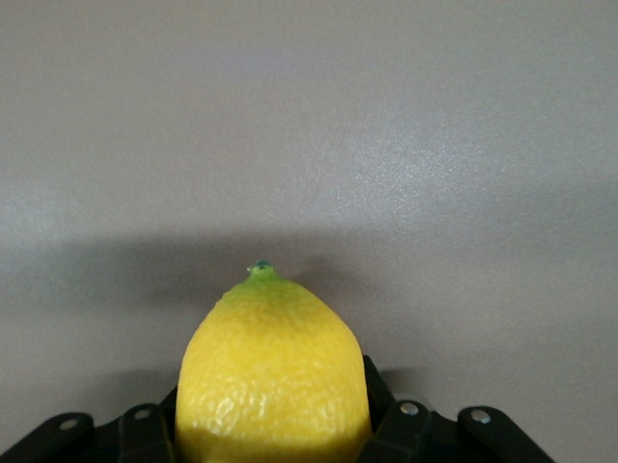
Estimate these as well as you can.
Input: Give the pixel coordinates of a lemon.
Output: (273, 366)
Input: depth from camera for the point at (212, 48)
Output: About 15.4 centimeters.
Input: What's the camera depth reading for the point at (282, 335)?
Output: Around 10.7 centimeters.
